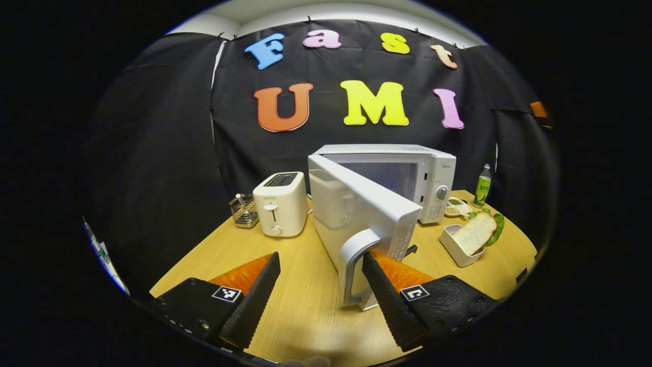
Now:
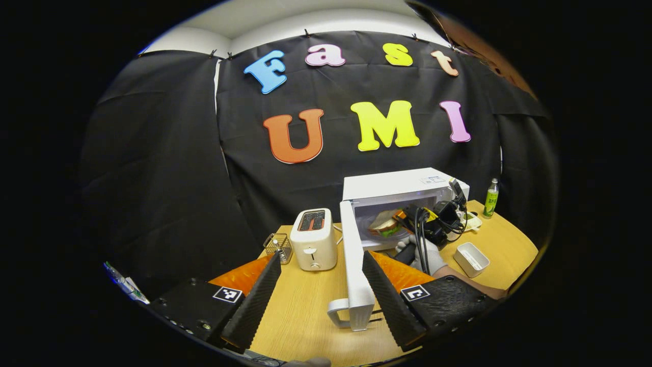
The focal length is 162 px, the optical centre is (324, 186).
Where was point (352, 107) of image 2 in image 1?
[342, 84]
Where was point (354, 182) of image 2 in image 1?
[332, 147]
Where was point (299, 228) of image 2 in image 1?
[266, 185]
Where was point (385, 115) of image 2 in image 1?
[374, 93]
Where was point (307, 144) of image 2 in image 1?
[293, 114]
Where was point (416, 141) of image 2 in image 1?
[405, 122]
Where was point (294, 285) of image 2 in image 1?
[252, 248]
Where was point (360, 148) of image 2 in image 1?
[346, 121]
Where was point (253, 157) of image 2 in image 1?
[240, 125]
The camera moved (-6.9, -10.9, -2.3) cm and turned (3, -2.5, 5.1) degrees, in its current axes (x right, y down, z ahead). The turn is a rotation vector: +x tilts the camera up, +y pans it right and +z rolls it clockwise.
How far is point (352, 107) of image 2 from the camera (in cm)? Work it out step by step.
Same point in image 1: (342, 84)
Lens distortion: too large to triangulate
Estimated depth ≈ 70.0 cm
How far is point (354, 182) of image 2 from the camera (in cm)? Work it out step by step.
Same point in image 1: (332, 147)
Lens distortion: too large to triangulate
Estimated depth ≈ 57.4 cm
